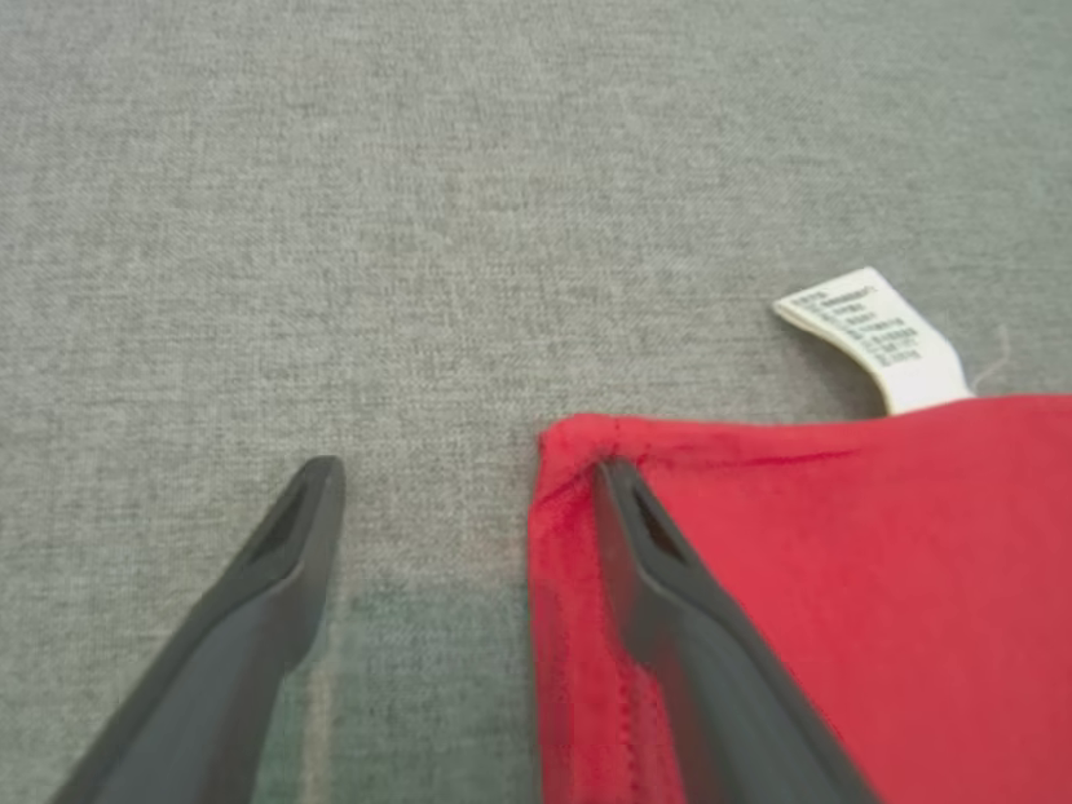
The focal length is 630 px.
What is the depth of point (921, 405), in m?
0.11
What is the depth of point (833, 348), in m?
0.12
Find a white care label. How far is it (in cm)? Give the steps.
Pixel: (848, 312)
Opposite edges: (819, 285), (949, 400)
Span in the image = sqrt((949 - 819)^2 + (400 - 285)^2) = 174 px
Physical span ≈ 3.1 cm
Depth = focal length * physical span / span in the image = 630 * 3.1 / 174 = 11.2 cm
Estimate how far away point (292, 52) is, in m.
0.13
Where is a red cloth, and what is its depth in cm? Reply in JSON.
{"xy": [993, 560], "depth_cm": 10.3}
